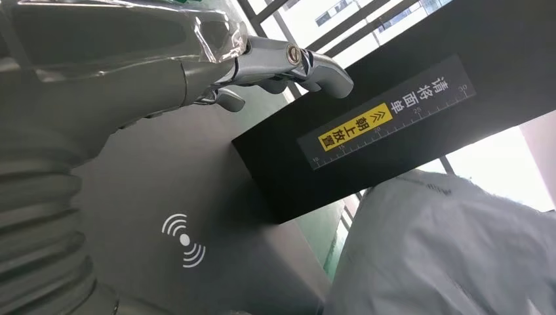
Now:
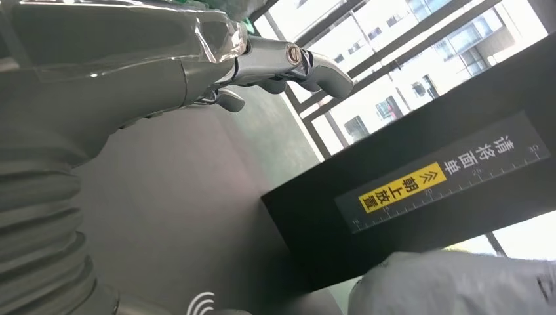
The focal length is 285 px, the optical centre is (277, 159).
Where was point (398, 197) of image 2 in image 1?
[352, 136]
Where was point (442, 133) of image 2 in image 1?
[390, 76]
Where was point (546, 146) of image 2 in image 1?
[473, 85]
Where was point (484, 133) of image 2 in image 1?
[424, 75]
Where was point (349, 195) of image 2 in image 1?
[310, 135]
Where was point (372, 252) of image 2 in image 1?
[330, 186]
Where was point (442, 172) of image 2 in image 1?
[389, 112]
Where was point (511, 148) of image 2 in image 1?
[445, 88]
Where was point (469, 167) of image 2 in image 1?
[411, 106]
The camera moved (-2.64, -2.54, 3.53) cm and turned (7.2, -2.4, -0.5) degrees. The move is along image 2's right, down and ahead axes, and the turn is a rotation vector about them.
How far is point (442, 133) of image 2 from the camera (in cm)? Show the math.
Match in image 1: (390, 76)
Lens distortion: small
Without the rotation = (390, 76) rotated by (-7.2, 2.4, 0.5) degrees = (401, 114)
Disparity in x = 401 - 442 = -41 px
Pixels from centre = 401 - 277 = 124 px
Depth = (focal length × move right - pixels from centre × move ahead) / disparity = (285 × (-2.64) - 124 × 3.53) / (-41) = (-752.4 - 437.72) / (-41) = -1190.12 / (-41) = 29.0 cm
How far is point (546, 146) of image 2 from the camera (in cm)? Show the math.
Match in image 1: (473, 85)
Lens distortion: small
Without the rotation = (473, 85) rotated by (-7.2, 2.4, 0.5) degrees = (487, 122)
Disparity in x = 487 - 546 = -59 px
Pixels from centre = 487 - 277 = 210 px
Depth = (focal length × move right - pixels from centre × move ahead) / disparity = (285 × (-2.64) - 210 × 3.53) / (-59) = (-752.4 - 741.3) / (-59) = -1493.7 / (-59) = 25.3 cm
